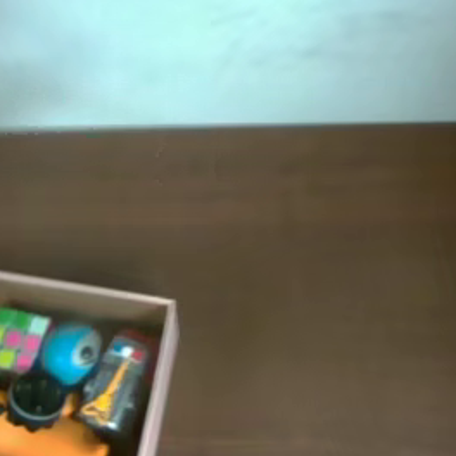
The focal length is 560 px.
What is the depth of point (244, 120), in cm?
76.1
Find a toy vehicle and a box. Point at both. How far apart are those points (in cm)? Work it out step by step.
Toy vehicle: at (109, 406), depth ≈ 50.1 cm
Box: at (40, 294), depth ≈ 55.0 cm
Offset across the image ≈ 11.8 cm
Depth offset = 55.0 - 50.1 = 4.9 cm
Distance = √(offset across the image² + depth offset²) = √(11.8² + 4.9²) = 12.8 cm
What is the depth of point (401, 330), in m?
0.614
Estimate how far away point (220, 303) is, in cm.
63.2
